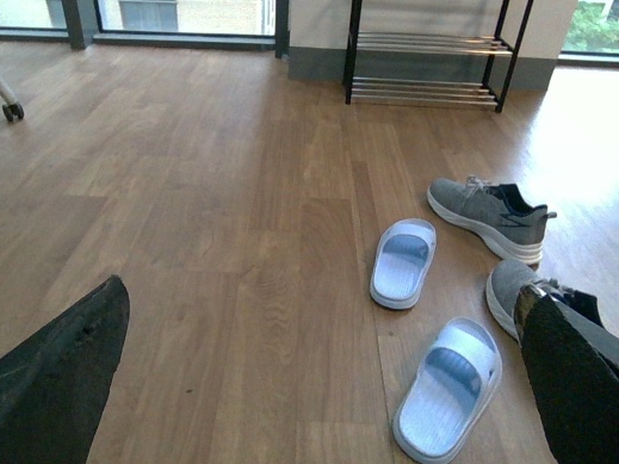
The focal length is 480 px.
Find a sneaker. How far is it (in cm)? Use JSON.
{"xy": [494, 211], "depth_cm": 91.0}
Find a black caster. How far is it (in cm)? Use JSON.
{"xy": [14, 110], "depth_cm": 138.6}
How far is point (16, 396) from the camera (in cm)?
6.5
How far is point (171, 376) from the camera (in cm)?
65.4
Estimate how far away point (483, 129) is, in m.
1.35
